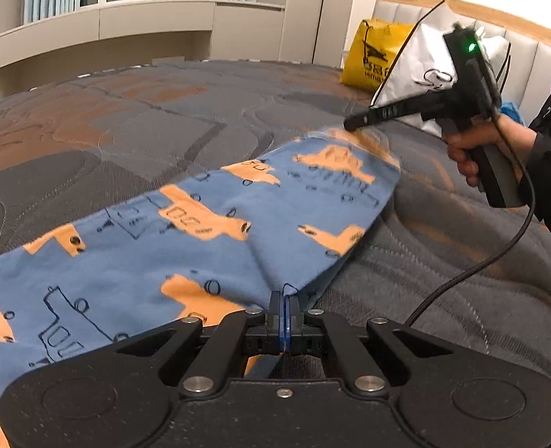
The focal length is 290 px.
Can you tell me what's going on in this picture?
A blue piece of cloth with orange patterns lies across a dark grey bedspread while a person's hand at the right holds a black device with a cable, and black gripper jaws reach in from the bottom.
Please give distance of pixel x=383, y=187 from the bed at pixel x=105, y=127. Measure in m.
0.439 m
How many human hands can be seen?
There is one human hand in view.
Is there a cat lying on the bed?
No, there is no cat on the bed.
